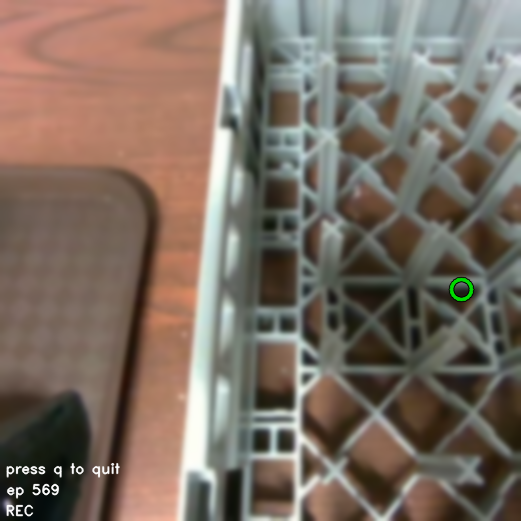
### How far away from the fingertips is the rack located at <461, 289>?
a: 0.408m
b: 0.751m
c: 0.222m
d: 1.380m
c

